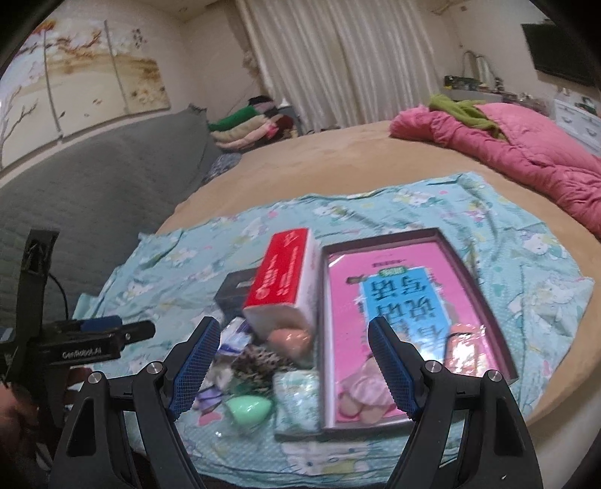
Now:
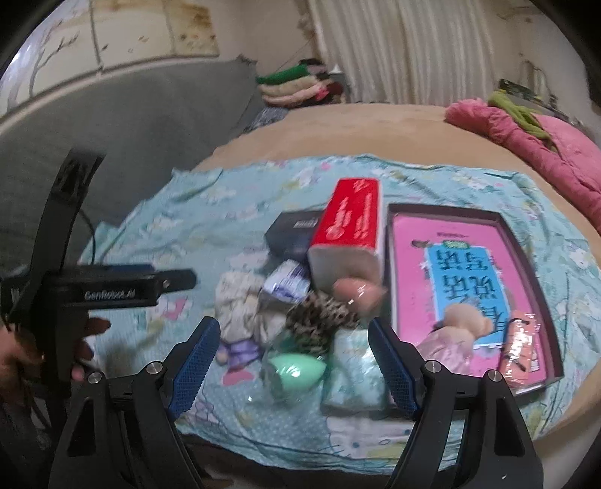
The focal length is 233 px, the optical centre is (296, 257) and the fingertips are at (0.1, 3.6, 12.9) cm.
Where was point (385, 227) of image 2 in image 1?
[317, 273]
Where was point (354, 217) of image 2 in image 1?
[279, 274]
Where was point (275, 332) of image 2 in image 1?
[227, 380]
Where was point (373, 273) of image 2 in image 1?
[300, 321]
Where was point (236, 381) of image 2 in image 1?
[209, 421]
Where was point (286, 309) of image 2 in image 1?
[231, 362]
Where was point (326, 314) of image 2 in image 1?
[260, 362]
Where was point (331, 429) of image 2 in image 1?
[286, 452]
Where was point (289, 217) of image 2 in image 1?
[233, 278]
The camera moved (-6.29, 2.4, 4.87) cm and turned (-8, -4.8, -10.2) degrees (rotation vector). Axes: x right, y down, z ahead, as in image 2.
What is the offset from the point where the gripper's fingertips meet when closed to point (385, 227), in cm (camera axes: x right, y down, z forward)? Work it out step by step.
Same point in image 1: (317, 273)
Lens distortion: too large to triangulate
Depth by eye ≈ 30.7 cm
Right of the camera ≈ 12.5 cm
Down from the camera ≈ -4.2 cm
Offset = (right, down, depth) - fingertips = (12.5, -4.2, 30.7) - (0.1, 3.6, 12.9) = (12.4, -7.8, 17.8) cm
Is that point where the fingertips would close? no
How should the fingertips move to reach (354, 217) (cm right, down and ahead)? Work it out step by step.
Same point in image 1: (279, 274)
Lens distortion: small
Without the rotation = (279, 274) rotated by (8, 4.8, 10.2) degrees = (299, 240)
Disparity in x = 299 - 354 = -55 px
Pixels from centre = 299 - 296 = 3 px
Depth = (focal length × move right - pixels from centre × move ahead) / disparity = (233 × (-6.29) - 3 × 4.87) / (-55) = (-1465.57 - 14.61) / (-55) = -1480.18 / (-55) = 26.9 cm
Right of the camera ≈ 6.9 cm
Down from the camera ≈ -4.8 cm
Offset = (right, down, depth) - fingertips = (6.9, -4.8, 26.9) - (0.1, 3.6, 12.9) = (6.8, -8.4, 14.0) cm
Is that point where the fingertips would close? no
